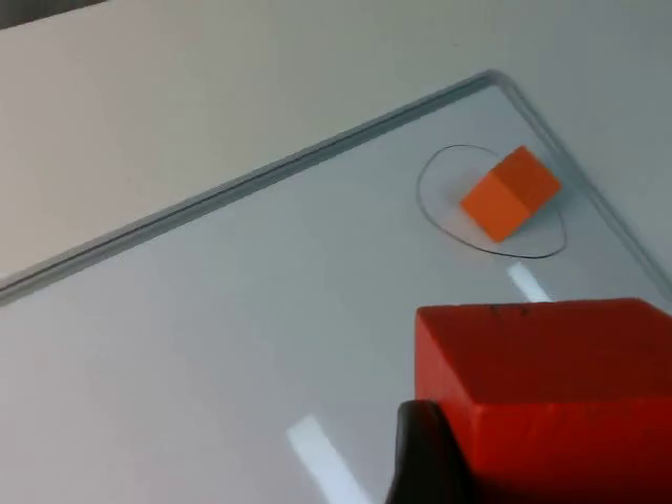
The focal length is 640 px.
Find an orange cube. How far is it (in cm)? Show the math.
Position in the image: (517, 188)
Edges: (478, 224), (542, 164)
Span in pixels = √((542 − 478)² + (224 − 164)²) = 88 px
True span ≈ 7.1 cm
Depth = focal length × true span ÷ span in pixels = 640 × 7.1 ÷ 88 = 51.6 cm
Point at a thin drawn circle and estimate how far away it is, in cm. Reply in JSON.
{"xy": [425, 212], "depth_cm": 55.2}
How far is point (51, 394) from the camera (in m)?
0.402
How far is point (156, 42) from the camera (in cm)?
55.3
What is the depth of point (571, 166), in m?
0.634
